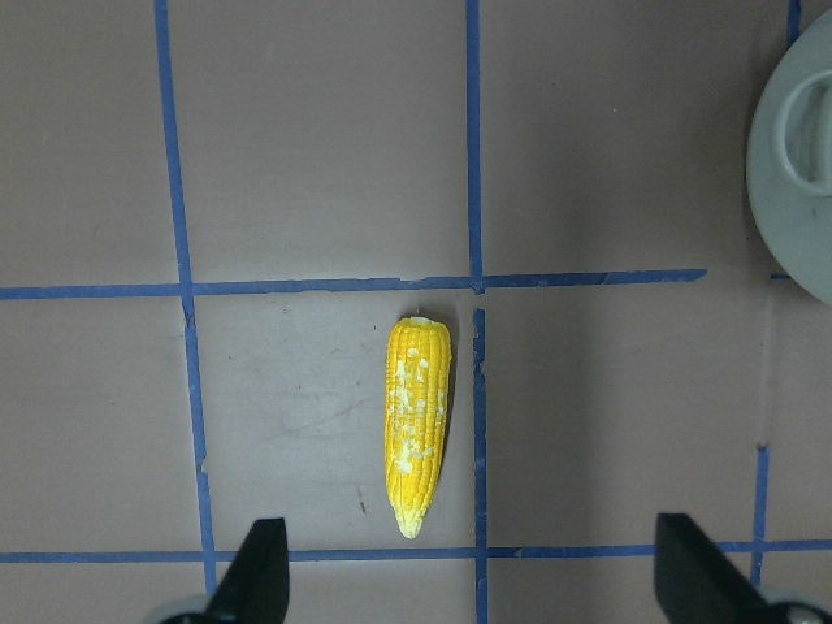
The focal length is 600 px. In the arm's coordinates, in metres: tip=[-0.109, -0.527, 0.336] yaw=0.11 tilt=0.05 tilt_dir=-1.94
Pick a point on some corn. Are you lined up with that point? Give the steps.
Corn: pixel (420, 341)
Where the gripper would land: (445, 329)
Offset right in the picture: about -0.018 m
Offset up in the picture: about -0.006 m
Picture right, in the arm's axes = (cos(yaw), sin(yaw)) = (cos(0.11), sin(0.11)) = (0.994, 0.110)
Picture up, in the arm's axes = (-sin(yaw), cos(yaw)) = (-0.110, 0.994)
Move = offset right * picture right + offset up * picture up = -0.018 * (0.994, 0.110) + (-0.006) * (-0.110, 0.994) = (-0.017, -0.008) m
Goal = tip + move = (-0.109, -0.527) + (-0.017, -0.008) = (-0.126, -0.535) m
Distance to move = sqrt((-0.017)^2 + (-0.008)^2) = 0.019 m
Lined up (within 0.02 m)? 0.019 < 0.02, so yes
